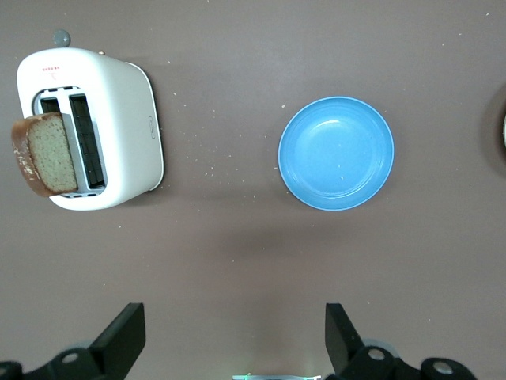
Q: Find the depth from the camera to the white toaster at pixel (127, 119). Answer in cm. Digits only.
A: 44.7
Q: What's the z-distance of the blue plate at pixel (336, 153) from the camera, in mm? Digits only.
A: 549
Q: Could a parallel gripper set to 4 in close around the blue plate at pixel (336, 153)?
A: No.
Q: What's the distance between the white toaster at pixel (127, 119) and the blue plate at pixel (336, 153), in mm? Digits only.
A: 349
